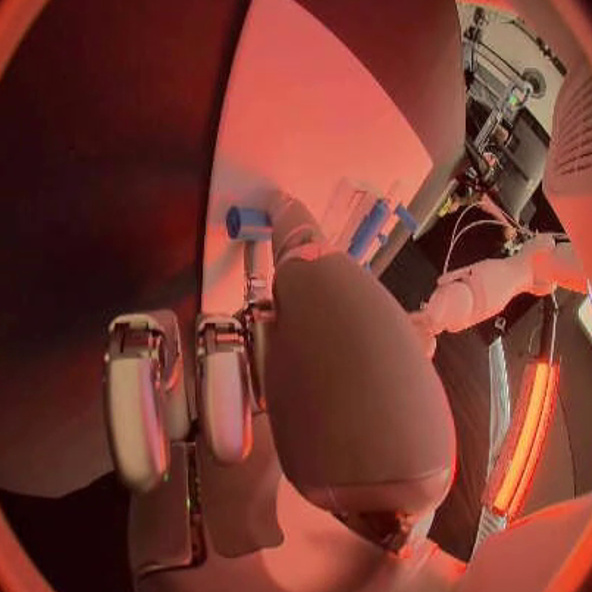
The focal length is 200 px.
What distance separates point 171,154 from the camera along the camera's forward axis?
0.063 m

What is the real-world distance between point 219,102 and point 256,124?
0.020 metres

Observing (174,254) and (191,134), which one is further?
(174,254)

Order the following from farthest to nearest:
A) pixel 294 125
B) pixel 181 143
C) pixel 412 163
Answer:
pixel 412 163 → pixel 294 125 → pixel 181 143

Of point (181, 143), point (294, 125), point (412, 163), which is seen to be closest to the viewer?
point (181, 143)

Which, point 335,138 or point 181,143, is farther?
point 335,138

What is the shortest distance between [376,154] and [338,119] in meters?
0.072

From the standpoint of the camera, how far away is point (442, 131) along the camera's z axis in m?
0.216

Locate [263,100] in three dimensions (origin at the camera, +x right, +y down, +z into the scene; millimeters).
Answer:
(-14, -69, 70)

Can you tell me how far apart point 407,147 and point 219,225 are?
0.706ft

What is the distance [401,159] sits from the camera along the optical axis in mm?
189

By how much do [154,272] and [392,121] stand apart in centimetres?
20.2

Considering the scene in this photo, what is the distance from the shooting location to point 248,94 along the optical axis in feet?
0.211

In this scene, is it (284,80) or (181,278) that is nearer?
(284,80)

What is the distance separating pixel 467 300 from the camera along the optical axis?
33.2cm

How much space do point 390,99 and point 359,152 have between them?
0.045 metres

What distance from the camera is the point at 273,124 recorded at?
8.1cm

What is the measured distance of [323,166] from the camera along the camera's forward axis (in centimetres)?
12.5

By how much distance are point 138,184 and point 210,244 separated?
0.162ft

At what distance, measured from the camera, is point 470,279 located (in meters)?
0.350

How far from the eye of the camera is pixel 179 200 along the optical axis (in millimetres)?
79

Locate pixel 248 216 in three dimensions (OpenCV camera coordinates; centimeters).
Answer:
(-2.5, -3.4, 10.1)

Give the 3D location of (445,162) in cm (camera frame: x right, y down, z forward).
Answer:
(35.4, -25.1, 34.2)
